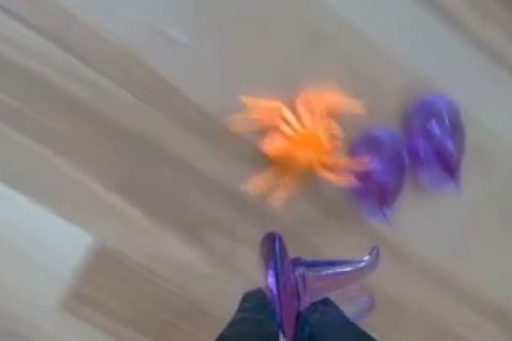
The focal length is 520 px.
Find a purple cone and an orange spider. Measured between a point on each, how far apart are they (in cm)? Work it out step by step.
Purple cone: pixel (431, 123), depth ≈ 12.7 cm
Orange spider: pixel (300, 144), depth ≈ 13.0 cm
Gap in the image plane ≈ 3.2 cm
Depth gap = 13.0 - 12.7 = 0.3 cm
Straight-line distance = √(gap in the image plane² + depth gap²) = √(3.2² + 0.3²) = 3.2 cm
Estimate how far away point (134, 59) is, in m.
0.128
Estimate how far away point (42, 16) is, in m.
0.125
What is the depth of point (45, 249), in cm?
15.8
